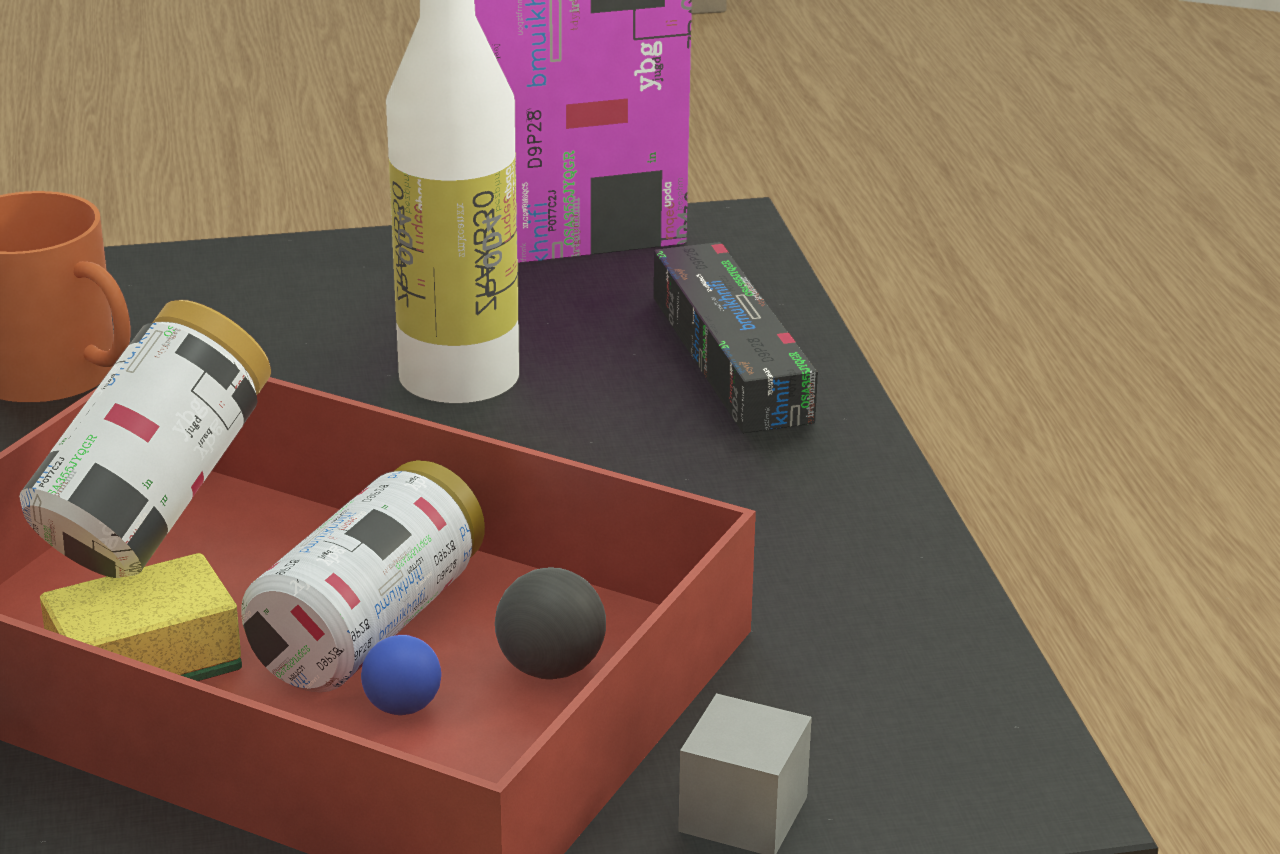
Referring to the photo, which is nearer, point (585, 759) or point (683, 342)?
point (585, 759)

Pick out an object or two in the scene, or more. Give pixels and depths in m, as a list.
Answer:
- ball [401,675]: 1.158 m
- mug [55,298]: 1.433 m

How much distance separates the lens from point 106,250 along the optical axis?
1.65 metres

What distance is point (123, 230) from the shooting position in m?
3.57

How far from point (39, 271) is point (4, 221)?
88 mm

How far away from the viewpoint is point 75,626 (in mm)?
1175

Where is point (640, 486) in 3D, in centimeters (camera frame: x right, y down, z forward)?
(0.0, 3.1, 123.9)

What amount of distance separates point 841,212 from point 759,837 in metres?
2.62

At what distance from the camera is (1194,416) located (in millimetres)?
3105

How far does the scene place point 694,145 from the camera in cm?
387.2

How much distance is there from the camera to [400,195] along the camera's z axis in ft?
4.63

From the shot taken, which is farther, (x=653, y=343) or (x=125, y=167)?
(x=125, y=167)

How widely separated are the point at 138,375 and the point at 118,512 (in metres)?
0.07

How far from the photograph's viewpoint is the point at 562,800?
107.9cm

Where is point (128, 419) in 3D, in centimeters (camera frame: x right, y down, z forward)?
(-25.6, -0.4, 118.4)

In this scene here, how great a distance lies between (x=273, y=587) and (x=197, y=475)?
82 millimetres

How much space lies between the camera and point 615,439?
142.8 cm
